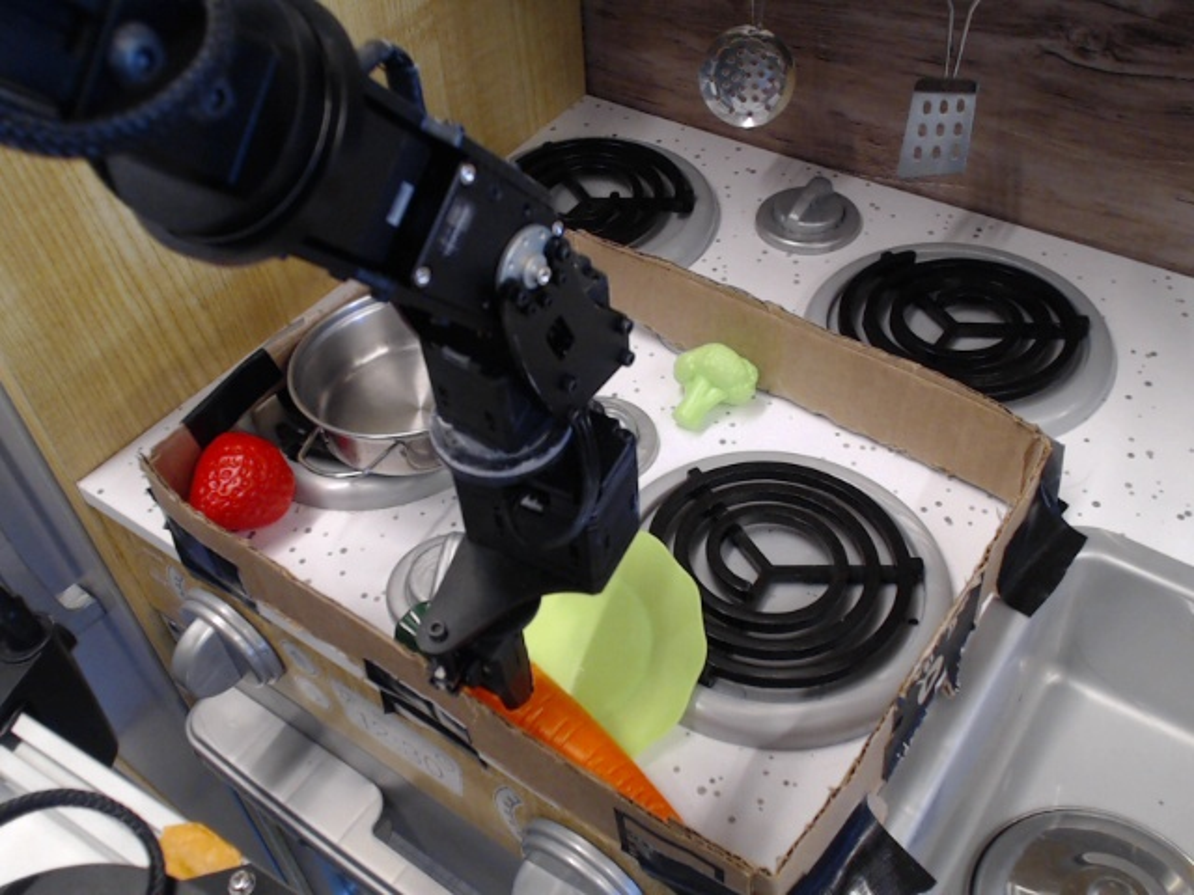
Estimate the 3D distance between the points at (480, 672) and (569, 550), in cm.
5.1
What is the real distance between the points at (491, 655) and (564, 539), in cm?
4.5
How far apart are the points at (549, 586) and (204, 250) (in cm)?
16.4
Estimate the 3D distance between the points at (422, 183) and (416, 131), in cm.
1.2
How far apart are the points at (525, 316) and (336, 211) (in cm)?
5.9
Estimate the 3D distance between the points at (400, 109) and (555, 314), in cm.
6.8
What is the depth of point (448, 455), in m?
0.304
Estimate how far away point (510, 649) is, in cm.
33.6
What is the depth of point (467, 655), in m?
0.334
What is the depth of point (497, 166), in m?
0.234
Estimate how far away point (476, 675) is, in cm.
34.2
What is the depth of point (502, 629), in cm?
34.1
